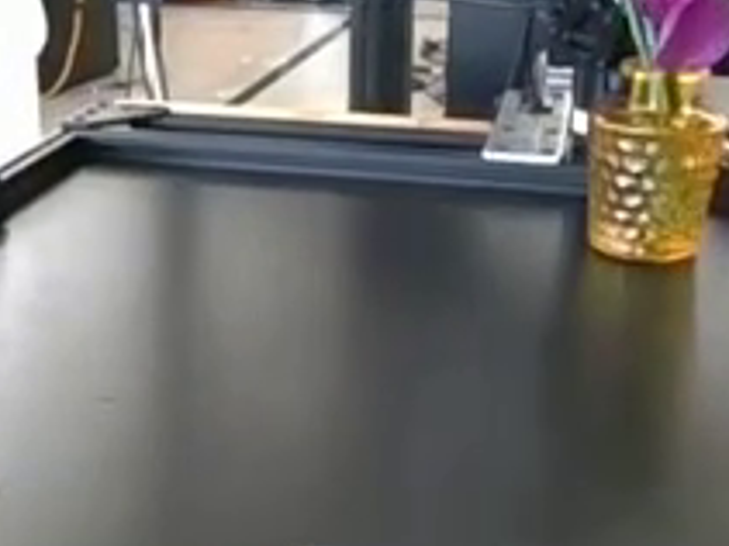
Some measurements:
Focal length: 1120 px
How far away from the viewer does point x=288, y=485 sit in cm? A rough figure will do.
40
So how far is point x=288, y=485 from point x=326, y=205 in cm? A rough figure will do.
32
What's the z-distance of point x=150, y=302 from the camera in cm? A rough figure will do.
56
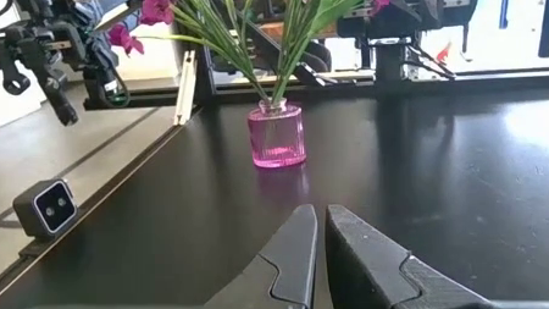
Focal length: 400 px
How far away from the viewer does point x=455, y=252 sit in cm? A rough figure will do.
32
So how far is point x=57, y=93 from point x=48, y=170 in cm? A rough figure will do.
225
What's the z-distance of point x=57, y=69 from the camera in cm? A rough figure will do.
71
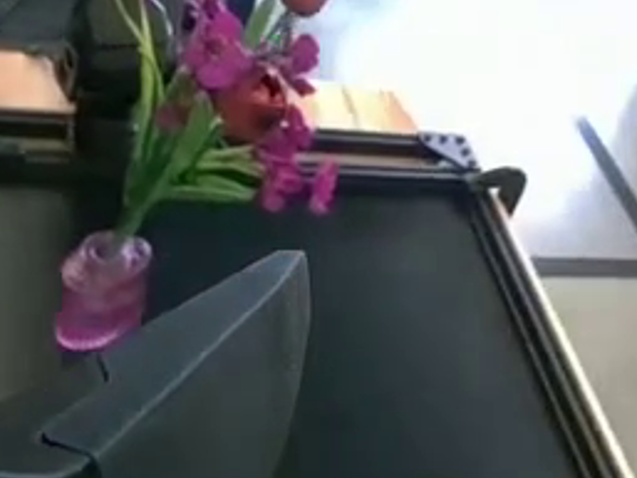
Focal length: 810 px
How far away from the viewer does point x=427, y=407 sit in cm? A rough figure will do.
68
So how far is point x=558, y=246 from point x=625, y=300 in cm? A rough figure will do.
23
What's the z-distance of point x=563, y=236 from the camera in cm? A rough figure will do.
213
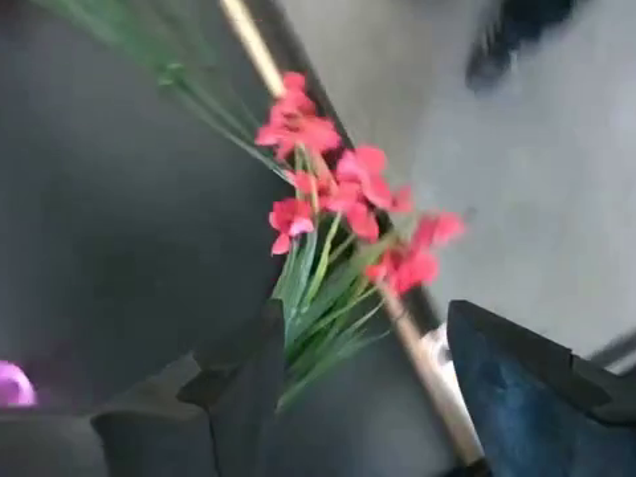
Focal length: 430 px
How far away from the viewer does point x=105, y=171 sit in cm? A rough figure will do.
26
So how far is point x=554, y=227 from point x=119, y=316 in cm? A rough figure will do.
30
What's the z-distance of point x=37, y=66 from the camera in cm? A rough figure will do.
25
